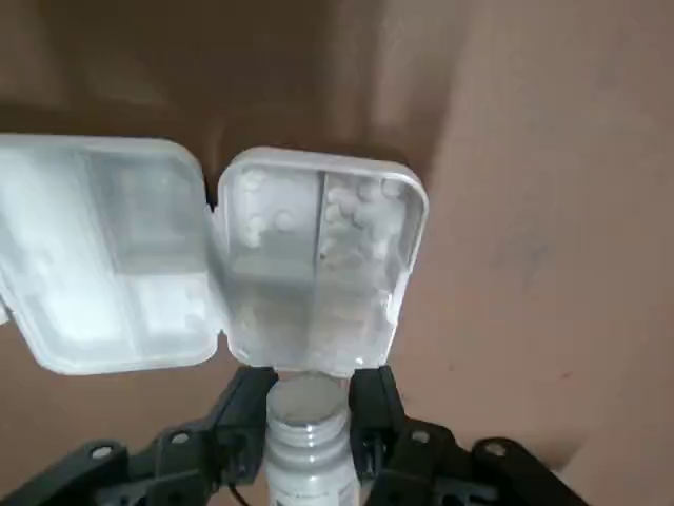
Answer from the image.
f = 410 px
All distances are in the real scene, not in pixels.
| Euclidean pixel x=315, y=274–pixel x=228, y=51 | 8.6 cm. |
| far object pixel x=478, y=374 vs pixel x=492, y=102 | Pixel x=478, y=374. |
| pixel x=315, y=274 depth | 16.7 cm. |
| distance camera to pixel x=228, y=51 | 12.8 cm. |
